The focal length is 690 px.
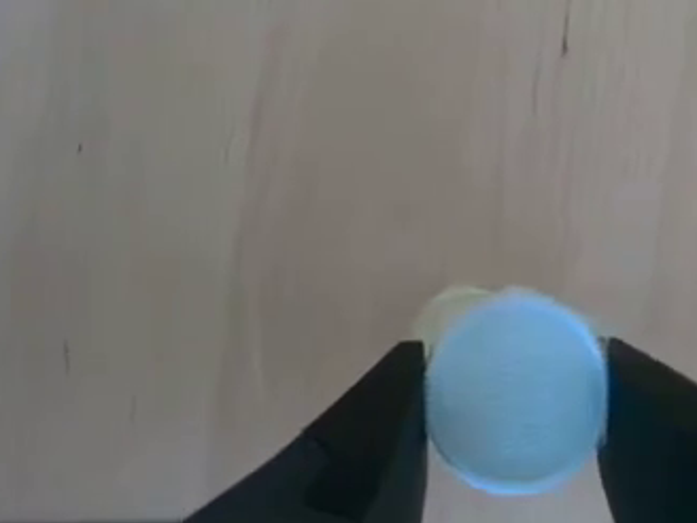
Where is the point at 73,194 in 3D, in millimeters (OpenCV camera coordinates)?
(-60, -15, 162)

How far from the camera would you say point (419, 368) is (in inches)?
3.61

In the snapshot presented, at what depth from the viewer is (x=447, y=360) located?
0.089 meters

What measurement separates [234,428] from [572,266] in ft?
0.274

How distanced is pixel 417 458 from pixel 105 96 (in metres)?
0.116

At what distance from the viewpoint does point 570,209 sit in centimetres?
14.6

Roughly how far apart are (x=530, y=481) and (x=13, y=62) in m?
0.144

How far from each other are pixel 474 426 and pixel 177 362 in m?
0.090

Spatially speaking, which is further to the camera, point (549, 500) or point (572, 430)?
point (549, 500)

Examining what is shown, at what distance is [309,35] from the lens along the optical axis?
0.153 m

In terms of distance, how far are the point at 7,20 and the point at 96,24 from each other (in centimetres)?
2.0

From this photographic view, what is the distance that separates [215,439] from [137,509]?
0.024 meters

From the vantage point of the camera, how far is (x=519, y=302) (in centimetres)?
8.9

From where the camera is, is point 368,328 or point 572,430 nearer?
point 572,430

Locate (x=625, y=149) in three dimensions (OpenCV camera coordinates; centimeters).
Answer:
(6.1, -2.5, 14.3)

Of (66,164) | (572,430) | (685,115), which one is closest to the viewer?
(572,430)

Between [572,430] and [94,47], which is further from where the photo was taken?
[94,47]

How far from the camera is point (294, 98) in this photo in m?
0.154

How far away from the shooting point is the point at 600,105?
144 mm

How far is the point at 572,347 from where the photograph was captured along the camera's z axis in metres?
0.087

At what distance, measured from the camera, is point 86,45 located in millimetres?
161

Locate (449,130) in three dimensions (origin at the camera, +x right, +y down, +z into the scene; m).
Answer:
(0.023, -0.029, 0.149)

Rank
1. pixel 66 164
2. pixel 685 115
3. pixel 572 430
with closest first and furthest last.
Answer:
pixel 572 430 < pixel 685 115 < pixel 66 164
